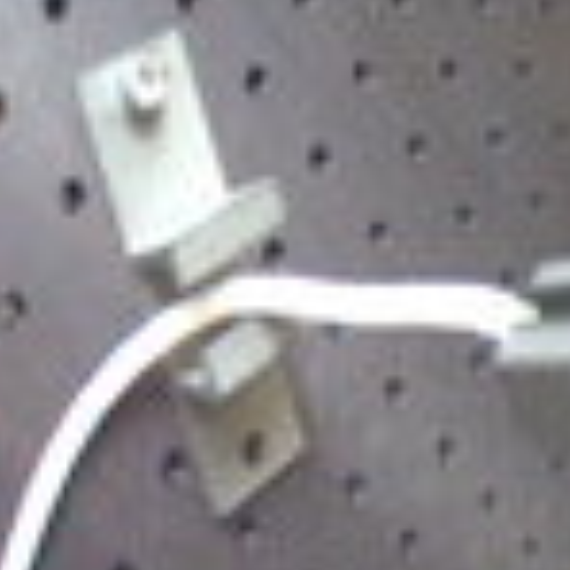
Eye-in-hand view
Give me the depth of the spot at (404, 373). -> around 9 in
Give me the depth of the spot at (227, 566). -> around 8 in
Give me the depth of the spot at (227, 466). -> around 8 in
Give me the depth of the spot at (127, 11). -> around 8 in
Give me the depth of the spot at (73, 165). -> around 7 in
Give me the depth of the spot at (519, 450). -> around 10 in
